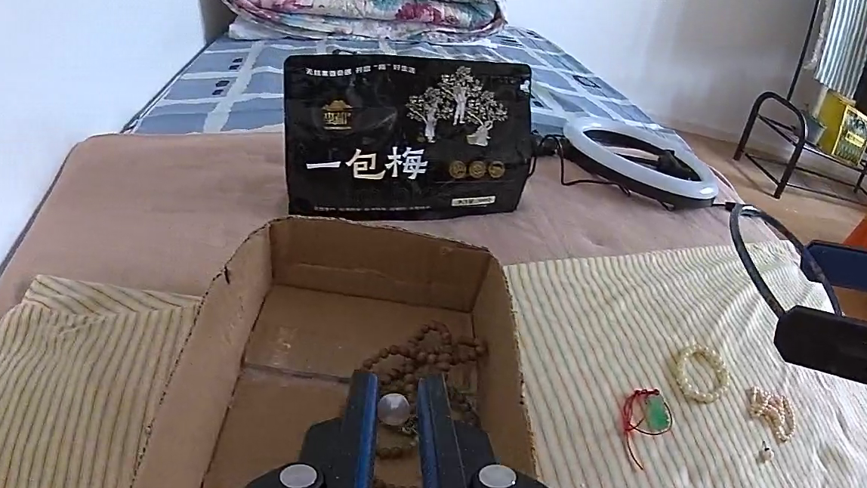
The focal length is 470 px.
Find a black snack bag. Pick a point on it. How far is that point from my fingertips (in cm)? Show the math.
Where the fingertips would meet: pixel (392, 389), depth ~ 13.1 cm
Black snack bag: pixel (398, 137), depth ~ 41.5 cm
Forward = object depth - fingertip depth = 41.5 - 13.1 = 28.4 cm
Right of the fingertips ~ 0.5 cm
Down from the fingertips ~ -15.4 cm
Straight-line distance = sqrt(forward**2 + right**2 + down**2) = sqrt(28.4**2 + 0.5**2 + (-15.4)**2) = 32.3 cm
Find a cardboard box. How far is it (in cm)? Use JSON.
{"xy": [310, 298], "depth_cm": 34.0}
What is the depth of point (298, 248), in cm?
33.2
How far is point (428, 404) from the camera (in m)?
0.105
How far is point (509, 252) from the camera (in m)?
0.421
